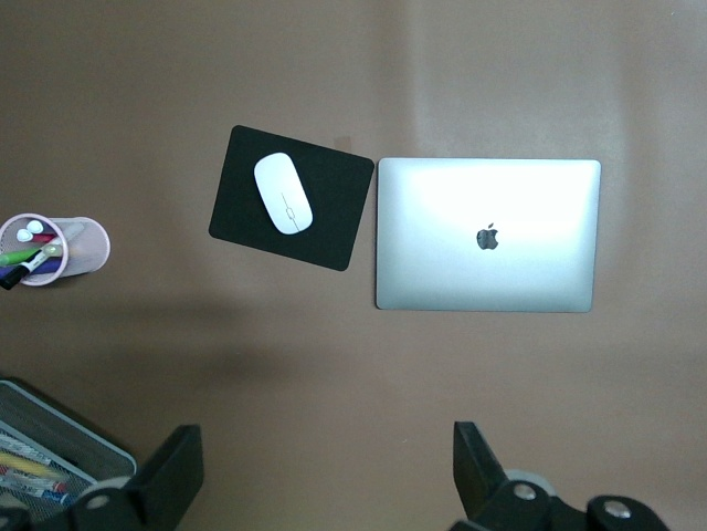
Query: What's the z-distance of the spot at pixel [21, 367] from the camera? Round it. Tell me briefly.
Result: 26 inches.
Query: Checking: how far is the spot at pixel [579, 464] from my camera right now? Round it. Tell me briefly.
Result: 25 inches from the camera.
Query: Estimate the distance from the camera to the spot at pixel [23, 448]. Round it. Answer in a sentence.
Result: I'd estimate 24 inches.
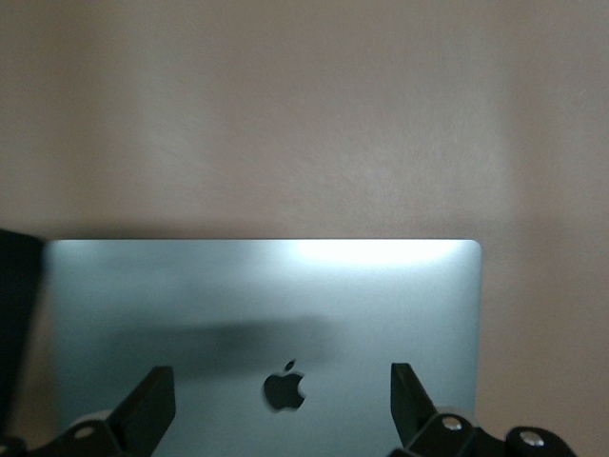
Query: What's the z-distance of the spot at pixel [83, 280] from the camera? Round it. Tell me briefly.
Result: 10 inches.
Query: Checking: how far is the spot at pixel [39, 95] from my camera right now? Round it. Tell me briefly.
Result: 10 inches from the camera.
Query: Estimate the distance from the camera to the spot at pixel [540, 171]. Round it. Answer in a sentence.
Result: I'd estimate 12 inches.
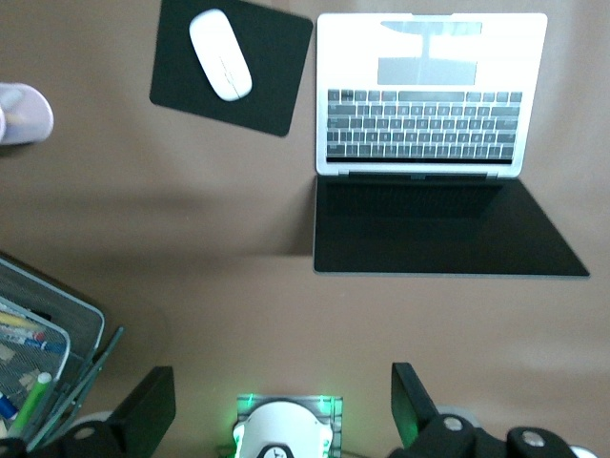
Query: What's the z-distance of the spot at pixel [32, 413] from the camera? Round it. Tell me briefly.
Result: 20 inches.
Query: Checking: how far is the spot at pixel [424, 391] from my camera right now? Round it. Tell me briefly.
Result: 5 inches from the camera.
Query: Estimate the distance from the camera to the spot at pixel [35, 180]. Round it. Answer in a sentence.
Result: I'd estimate 23 inches.
